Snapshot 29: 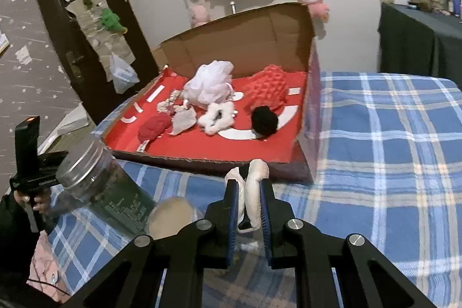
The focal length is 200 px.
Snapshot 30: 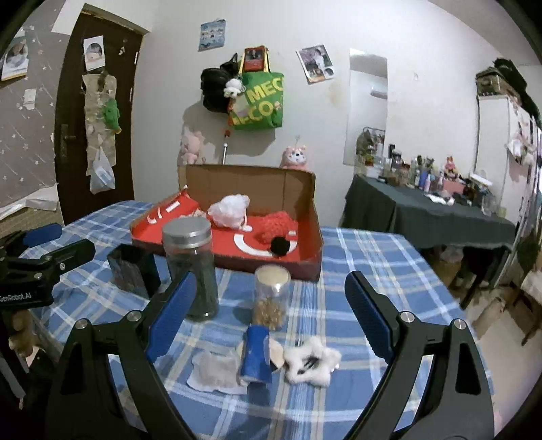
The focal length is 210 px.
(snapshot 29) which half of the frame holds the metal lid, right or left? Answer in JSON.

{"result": "left"}

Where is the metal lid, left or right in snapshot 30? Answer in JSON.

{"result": "left"}

